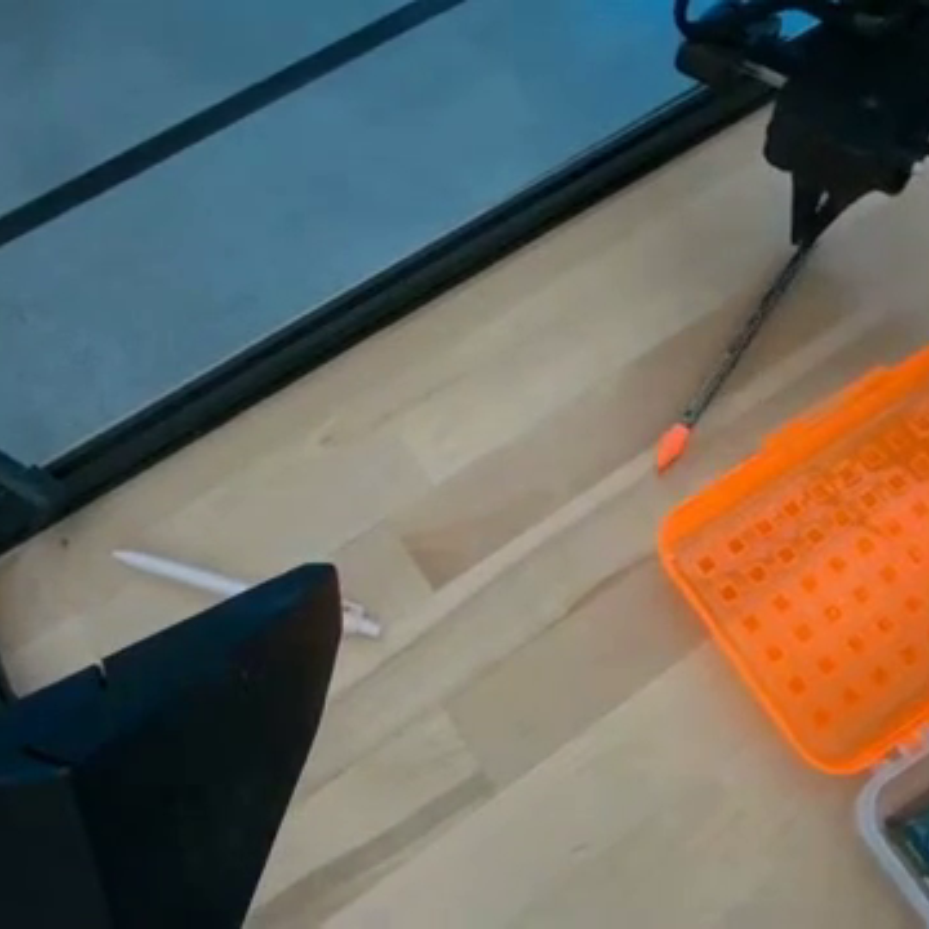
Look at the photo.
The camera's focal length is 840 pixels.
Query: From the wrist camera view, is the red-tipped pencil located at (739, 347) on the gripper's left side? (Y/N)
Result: N
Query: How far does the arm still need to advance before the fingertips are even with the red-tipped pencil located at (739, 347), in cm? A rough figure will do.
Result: approx. 35 cm
